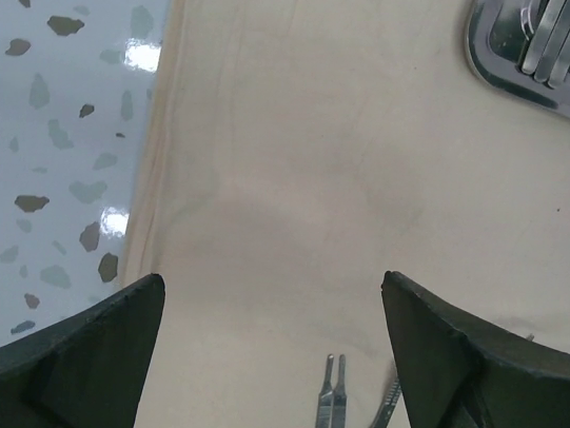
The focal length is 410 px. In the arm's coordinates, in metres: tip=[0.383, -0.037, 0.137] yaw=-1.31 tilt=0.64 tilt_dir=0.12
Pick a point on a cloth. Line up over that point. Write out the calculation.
Cloth: at (330, 149)
Spot straight below the gripper: (261, 208)
Gap right in the picture ≈ 0.044 m
Gap up in the picture ≈ 0.039 m
Picture right, in the arm's axes = (cos(yaw), sin(yaw)) = (cos(-1.31), sin(-1.31)) = (0.258, -0.966)
Picture up, in the arm's axes = (-sin(yaw), cos(yaw)) = (0.966, 0.258)
Move = gap right · picture right + gap up · picture up = 0.044 · (0.258, -0.966) + 0.039 · (0.966, 0.258) = (0.049, -0.032) m
Goal = tip + move = (0.383, -0.037) + (0.049, -0.032) = (0.432, -0.069) m
Length of the move = √(0.049² + (-0.032)²) = 0.059 m
Lined up before moving (within 0.02 m)? 0.059 ≥ 0.02, so no
